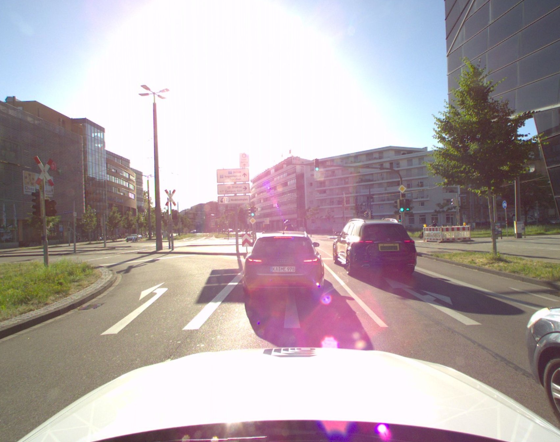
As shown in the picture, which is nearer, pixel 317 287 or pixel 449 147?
pixel 317 287

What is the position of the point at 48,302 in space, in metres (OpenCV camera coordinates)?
(-5.05, 1.78, 7.06)

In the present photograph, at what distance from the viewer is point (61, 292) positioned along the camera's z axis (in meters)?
8.28

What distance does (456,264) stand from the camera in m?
11.9

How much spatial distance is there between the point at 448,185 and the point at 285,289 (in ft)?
29.9

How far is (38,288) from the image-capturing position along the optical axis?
7.95 meters

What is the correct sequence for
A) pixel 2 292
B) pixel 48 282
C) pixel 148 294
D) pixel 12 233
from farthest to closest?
pixel 12 233, pixel 48 282, pixel 2 292, pixel 148 294

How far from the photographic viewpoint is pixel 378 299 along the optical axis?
6.73 m

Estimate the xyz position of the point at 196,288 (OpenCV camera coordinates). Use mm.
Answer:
(-2144, 1736, 8300)

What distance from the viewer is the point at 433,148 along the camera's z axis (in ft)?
40.1

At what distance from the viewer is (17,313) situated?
613cm

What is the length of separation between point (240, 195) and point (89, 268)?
29.7ft

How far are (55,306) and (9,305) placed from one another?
1.04 meters

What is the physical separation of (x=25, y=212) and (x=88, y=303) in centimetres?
6377

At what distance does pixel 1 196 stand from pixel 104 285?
5792 cm

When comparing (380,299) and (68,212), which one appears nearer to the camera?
(380,299)

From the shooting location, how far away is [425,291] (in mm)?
7306

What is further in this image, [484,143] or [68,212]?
[68,212]

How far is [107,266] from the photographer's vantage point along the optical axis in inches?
600

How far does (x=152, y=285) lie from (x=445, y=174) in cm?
1130

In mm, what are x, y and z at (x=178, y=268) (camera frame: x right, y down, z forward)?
(-4142, 1915, 13117)

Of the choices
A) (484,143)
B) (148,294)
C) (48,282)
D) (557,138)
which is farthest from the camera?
(557,138)

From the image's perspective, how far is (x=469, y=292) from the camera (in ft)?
23.2
